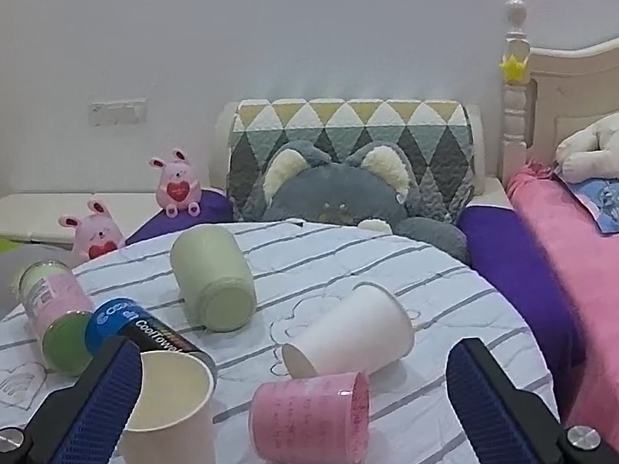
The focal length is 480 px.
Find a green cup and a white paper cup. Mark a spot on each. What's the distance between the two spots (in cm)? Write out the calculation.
Green cup: at (213, 275), depth ≈ 43.4 cm
White paper cup: at (366, 330), depth ≈ 34.7 cm
Gap across the image ≈ 13.3 cm
Depth gap = 43.4 - 34.7 = 8.7 cm
Straight-line distance = √(gap across the image² + depth gap²) = √(13.3² + 8.7²) = 15.9 cm
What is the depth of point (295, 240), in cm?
62.8
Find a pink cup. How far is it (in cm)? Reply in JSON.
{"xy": [315, 420], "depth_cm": 26.4}
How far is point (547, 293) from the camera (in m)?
0.715
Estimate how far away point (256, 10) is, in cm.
131.6
